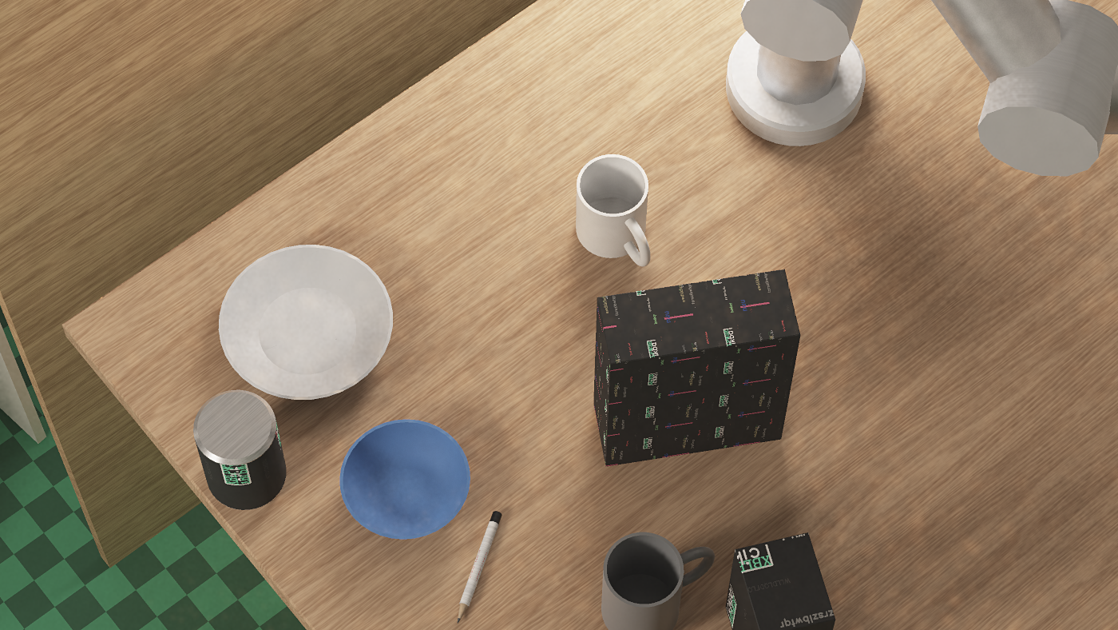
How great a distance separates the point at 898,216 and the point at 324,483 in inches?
24.34

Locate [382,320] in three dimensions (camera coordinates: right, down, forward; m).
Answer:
(-0.167, 0.005, 2.514)

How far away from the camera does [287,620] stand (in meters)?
3.301

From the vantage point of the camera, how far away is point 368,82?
2864 millimetres

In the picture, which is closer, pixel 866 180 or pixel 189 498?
pixel 866 180

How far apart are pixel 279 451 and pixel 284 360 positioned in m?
0.135

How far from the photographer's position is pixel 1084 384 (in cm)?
250.7

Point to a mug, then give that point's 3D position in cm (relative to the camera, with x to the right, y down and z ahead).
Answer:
(647, 581), at (8.0, 24.2, 241.1)

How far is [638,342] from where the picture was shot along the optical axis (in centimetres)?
228.3

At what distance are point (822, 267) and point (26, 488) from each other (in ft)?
4.161

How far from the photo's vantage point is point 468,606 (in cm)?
239.9

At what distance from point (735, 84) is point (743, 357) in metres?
0.408

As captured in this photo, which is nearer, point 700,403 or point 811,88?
point 700,403

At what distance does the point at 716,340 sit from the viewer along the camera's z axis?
2284 mm

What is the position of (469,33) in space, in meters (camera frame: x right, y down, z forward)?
(-0.099, -0.312, 2.936)

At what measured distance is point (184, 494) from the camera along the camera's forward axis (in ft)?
10.895

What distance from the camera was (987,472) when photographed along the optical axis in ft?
8.090

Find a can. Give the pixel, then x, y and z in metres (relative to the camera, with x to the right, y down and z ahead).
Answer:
[240, 449], at (-0.282, 0.119, 2.353)
